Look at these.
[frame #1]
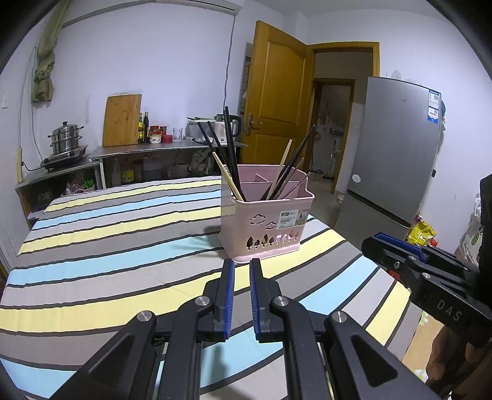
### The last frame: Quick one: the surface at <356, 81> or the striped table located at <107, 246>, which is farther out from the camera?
surface at <356, 81>

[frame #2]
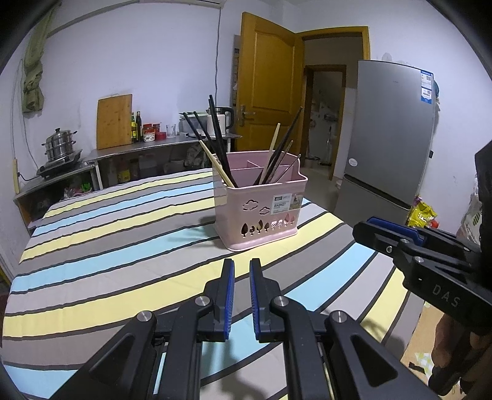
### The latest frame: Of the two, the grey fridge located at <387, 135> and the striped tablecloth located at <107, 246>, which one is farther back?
grey fridge

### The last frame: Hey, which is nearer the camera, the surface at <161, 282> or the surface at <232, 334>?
surface at <232, 334>

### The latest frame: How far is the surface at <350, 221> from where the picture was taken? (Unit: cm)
110

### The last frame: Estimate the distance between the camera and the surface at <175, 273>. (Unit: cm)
26

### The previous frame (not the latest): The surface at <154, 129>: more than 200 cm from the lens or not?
no

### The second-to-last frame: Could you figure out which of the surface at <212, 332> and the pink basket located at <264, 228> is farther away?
pink basket located at <264, 228>

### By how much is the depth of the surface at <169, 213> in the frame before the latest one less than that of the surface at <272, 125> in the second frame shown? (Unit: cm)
129

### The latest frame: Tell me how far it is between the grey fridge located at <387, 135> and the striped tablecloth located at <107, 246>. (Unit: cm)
124

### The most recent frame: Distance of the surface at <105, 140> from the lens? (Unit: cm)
115

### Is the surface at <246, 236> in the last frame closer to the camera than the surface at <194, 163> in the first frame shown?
yes

